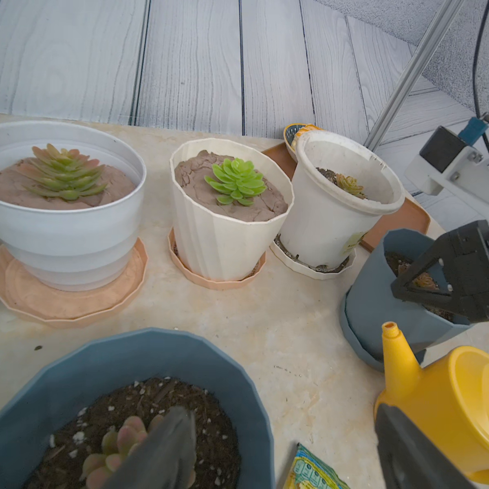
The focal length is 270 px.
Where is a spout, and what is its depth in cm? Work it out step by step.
Position in the image: (402, 367)
Edge pixels: (401, 400), (402, 333)
Size in pixels = √((402 - 401)² + (400 - 333)²) = 67 px
Actual size ≈ 6.7 cm
Distance = focal length × actual size / size in pixels = 270 × 6.7 / 67 = 27.0 cm
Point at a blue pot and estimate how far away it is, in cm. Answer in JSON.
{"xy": [369, 304], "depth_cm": 32.5}
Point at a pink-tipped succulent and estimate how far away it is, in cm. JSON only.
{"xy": [119, 442], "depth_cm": 16.6}
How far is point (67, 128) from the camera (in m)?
0.269
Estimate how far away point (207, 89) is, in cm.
54.0
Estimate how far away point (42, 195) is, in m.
0.224
